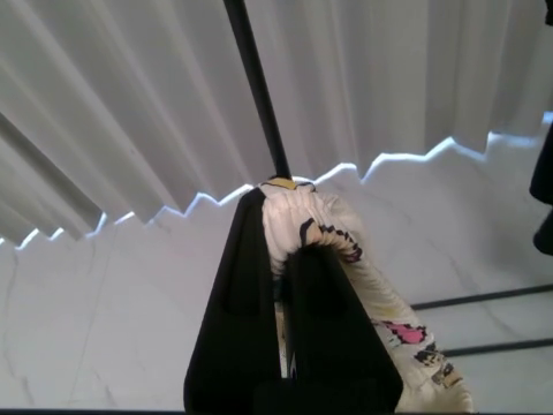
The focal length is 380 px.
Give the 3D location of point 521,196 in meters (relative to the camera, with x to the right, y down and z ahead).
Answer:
(0.797, -0.036, 1.309)

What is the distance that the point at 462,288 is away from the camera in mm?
1171

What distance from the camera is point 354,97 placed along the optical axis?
4.056 feet

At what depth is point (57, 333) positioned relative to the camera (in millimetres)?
1389

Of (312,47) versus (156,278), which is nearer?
(312,47)

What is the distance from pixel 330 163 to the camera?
4.825ft

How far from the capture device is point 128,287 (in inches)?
56.99

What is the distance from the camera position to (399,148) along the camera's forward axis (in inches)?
56.72

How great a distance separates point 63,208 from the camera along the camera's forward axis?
1528mm

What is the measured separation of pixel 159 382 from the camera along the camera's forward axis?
1191mm

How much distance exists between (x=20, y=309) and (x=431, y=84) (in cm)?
181.0

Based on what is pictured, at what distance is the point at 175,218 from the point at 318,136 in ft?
2.282

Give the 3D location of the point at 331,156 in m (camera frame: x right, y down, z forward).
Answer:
(0.203, -0.195, 1.445)

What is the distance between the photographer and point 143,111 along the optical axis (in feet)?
4.014

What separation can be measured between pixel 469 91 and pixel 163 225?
1248mm

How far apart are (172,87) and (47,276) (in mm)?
1064

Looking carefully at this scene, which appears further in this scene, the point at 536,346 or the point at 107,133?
the point at 107,133

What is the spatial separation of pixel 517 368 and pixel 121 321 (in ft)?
4.089

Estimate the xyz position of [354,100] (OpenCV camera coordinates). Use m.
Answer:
(0.249, -0.347, 1.247)

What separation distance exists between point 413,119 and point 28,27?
1238 mm
